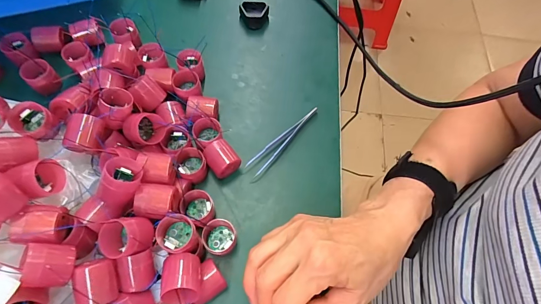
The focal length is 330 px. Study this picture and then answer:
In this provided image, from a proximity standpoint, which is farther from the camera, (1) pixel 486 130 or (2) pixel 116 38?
(2) pixel 116 38

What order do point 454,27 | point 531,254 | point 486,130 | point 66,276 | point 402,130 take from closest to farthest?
point 531,254 → point 66,276 → point 486,130 → point 402,130 → point 454,27

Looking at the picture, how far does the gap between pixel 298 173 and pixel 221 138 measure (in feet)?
0.298

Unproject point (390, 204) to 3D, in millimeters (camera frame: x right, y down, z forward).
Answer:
(104, 45, 281)

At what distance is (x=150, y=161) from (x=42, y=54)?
233mm

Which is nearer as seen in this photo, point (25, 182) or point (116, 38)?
point (25, 182)

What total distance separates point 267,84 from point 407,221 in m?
0.223

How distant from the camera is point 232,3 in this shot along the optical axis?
45.7cm

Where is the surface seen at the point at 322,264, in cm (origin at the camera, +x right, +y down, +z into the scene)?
(3.7, 7.9, 22.9)

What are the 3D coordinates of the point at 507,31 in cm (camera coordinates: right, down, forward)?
(127.3, -64.8, 171.4)

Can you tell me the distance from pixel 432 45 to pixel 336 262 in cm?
173.5

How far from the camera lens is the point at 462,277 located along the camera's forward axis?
0.923 feet

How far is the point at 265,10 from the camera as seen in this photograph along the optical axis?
42.3 centimetres

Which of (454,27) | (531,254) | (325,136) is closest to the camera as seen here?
(531,254)

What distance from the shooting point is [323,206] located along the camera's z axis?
340 millimetres

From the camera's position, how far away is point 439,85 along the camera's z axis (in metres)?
1.680

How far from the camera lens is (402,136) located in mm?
1271

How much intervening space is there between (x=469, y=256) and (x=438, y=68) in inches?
64.83

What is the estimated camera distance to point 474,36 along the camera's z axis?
1.672 m

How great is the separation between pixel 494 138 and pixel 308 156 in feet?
0.589

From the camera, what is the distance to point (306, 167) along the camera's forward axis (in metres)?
0.359

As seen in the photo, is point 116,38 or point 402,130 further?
point 402,130

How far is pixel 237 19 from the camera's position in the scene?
44.8 cm
